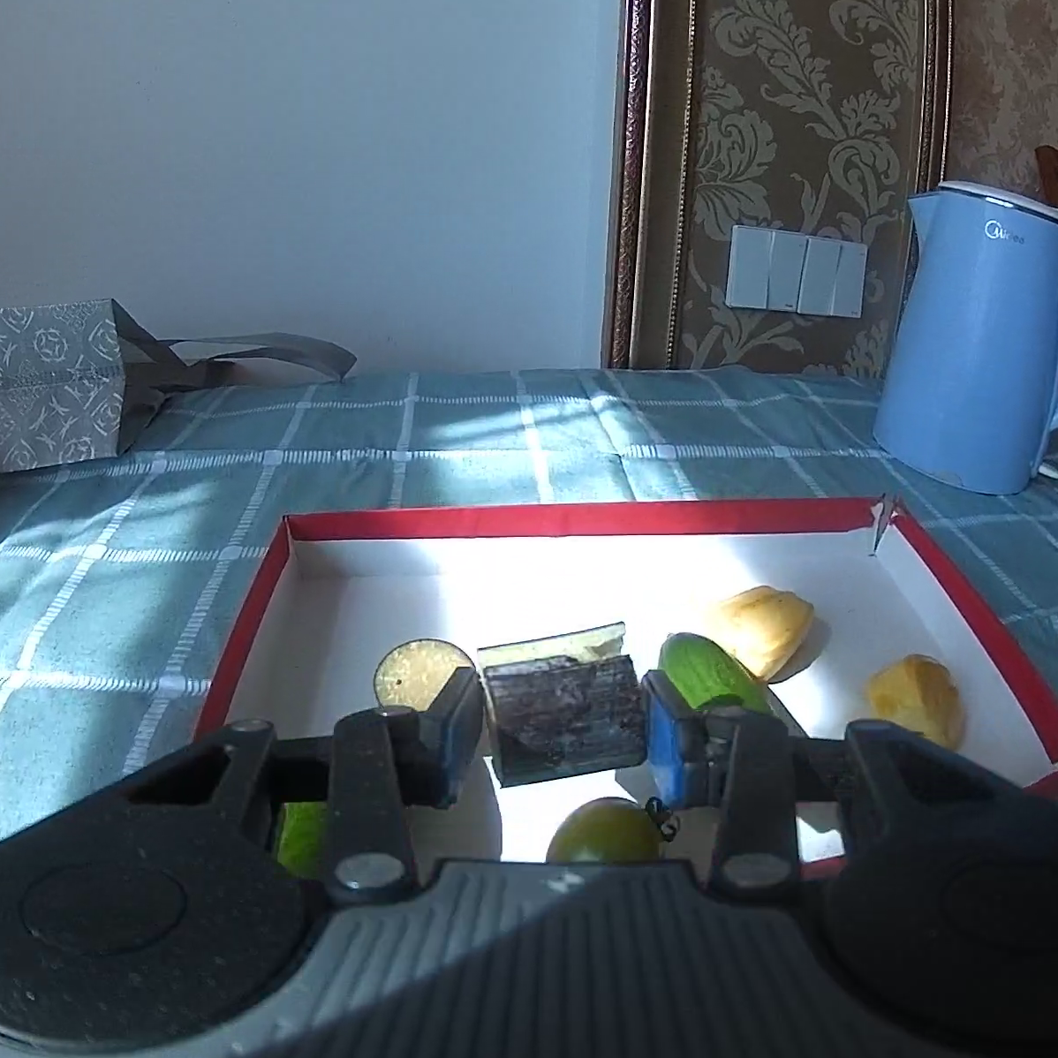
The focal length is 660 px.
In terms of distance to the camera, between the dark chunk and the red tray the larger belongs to the red tray.
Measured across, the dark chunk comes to 3.2 centimeters.
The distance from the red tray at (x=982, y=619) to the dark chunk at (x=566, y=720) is 22.5 centimeters.
